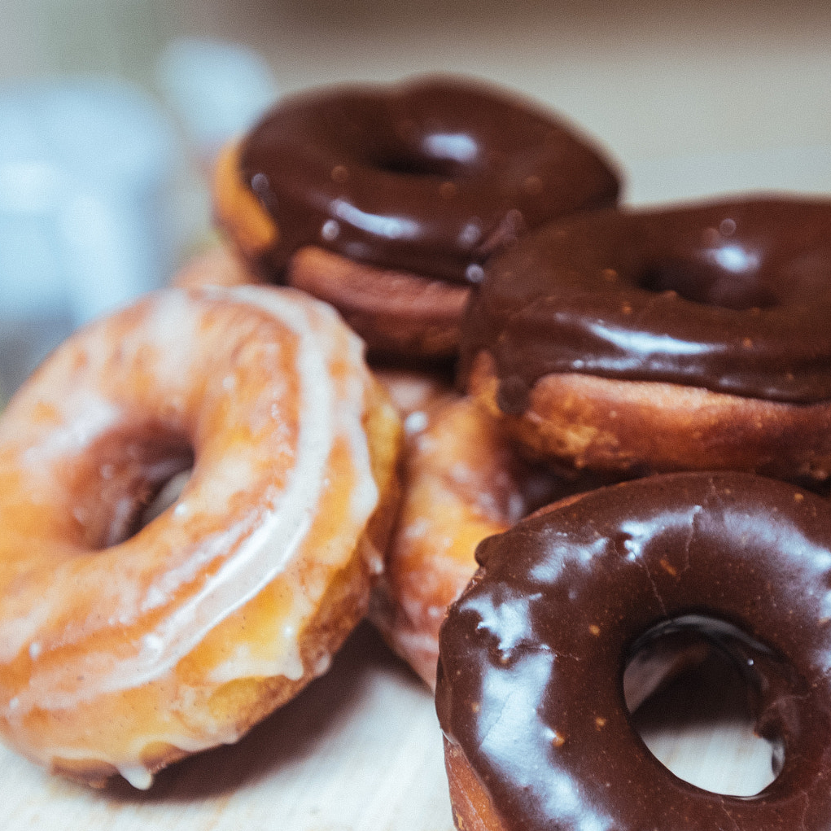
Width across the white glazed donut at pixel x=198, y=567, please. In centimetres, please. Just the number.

9

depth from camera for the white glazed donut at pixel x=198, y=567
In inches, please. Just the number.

12

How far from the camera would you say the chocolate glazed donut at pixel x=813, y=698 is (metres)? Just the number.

0.28

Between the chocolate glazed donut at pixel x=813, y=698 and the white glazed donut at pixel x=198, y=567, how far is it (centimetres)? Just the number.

11

